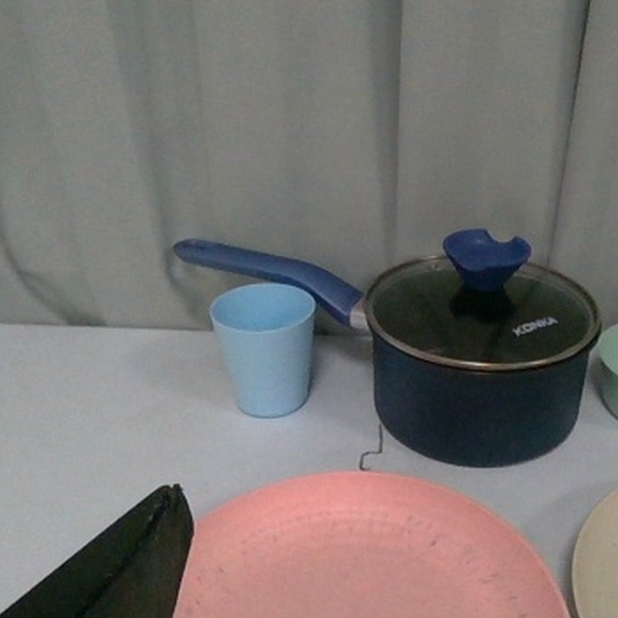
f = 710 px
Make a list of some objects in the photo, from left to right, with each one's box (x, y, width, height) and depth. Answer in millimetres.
1. dark blue saucepan: [173, 230, 427, 236], 494 mm
2. light blue cup: [210, 283, 106, 134], 555 mm

